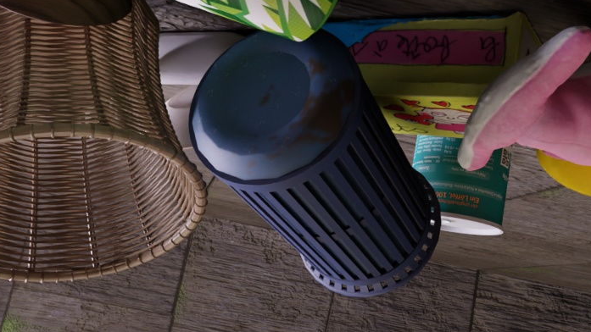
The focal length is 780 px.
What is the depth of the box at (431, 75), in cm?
68.8
